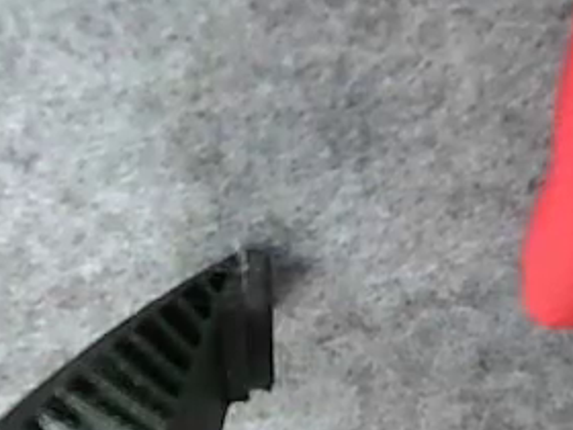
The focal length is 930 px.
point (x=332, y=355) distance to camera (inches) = 5.1
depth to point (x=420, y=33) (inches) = 4.2
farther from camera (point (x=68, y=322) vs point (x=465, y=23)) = point (x=68, y=322)
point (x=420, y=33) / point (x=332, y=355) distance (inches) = 1.8
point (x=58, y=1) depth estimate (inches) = 4.2
